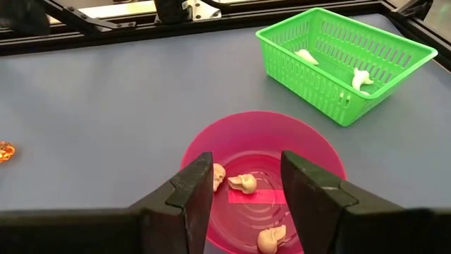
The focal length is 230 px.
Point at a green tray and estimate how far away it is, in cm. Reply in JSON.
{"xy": [331, 63], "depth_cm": 31.4}
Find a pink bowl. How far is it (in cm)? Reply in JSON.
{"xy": [264, 152], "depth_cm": 22.1}
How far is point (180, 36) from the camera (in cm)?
41.3
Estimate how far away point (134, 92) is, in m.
0.312
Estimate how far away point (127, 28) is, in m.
0.400
